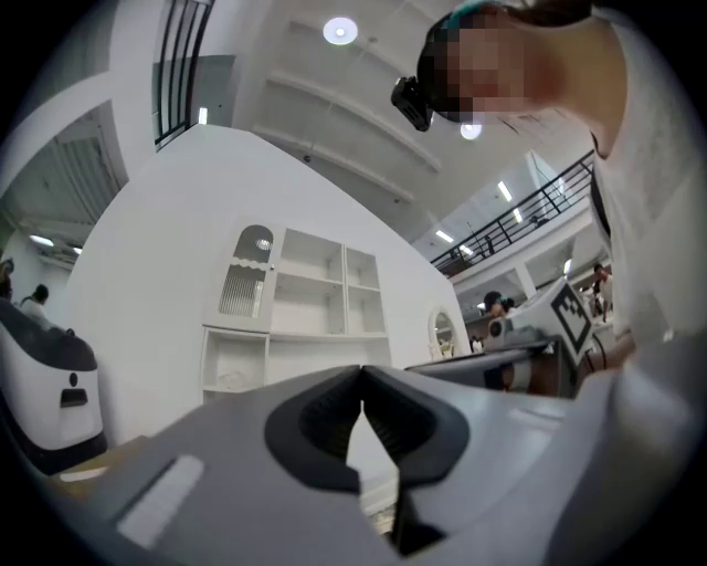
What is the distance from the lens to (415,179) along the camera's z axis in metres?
3.509

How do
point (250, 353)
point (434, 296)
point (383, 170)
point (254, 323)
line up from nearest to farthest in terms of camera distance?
point (254, 323) → point (250, 353) → point (434, 296) → point (383, 170)

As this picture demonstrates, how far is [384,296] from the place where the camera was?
153.7 cm

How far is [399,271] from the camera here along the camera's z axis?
185.9 centimetres

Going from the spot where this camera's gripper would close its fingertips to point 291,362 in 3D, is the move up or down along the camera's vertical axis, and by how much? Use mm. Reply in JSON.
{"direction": "down", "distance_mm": 406}

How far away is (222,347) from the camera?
2.420 ft

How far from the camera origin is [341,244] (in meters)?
1.172

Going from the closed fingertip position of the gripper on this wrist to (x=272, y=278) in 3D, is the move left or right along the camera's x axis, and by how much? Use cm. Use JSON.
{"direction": "left", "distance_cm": 44.3}

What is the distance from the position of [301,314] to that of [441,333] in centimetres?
154.8

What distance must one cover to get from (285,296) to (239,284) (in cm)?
37.0

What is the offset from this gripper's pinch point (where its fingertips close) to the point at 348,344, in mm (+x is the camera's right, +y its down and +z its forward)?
(-66, 368, 1029)

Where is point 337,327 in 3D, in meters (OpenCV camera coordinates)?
(-0.119, 0.266, 1.010)

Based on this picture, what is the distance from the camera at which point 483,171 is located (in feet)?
9.351

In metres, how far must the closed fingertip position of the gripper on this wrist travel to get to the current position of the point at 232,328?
0.764

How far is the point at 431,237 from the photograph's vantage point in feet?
14.923

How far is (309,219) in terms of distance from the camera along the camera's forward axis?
1.467 metres

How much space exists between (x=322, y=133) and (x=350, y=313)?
3.978 metres

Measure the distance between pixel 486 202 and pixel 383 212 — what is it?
273.2 centimetres

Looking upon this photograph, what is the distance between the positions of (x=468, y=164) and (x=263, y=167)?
403.4cm

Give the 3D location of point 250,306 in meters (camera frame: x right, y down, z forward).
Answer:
(-0.495, 0.102, 0.696)

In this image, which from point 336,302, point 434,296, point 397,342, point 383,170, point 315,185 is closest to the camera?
point 336,302

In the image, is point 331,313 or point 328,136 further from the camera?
point 328,136

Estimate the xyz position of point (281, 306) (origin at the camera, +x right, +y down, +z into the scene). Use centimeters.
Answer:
(-48.6, 14.1, 101.4)

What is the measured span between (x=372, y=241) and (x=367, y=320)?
3.211 ft

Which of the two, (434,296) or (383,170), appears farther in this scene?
(383,170)

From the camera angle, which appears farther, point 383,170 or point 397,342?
point 383,170

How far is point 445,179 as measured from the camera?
10.806ft
